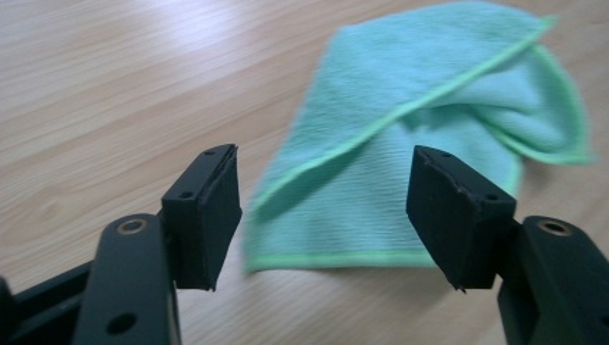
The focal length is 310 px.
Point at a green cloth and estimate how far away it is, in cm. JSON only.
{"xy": [401, 173], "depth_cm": 14.4}
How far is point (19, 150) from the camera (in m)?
0.173
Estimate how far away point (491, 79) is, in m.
0.189
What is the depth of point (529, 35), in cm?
19.9
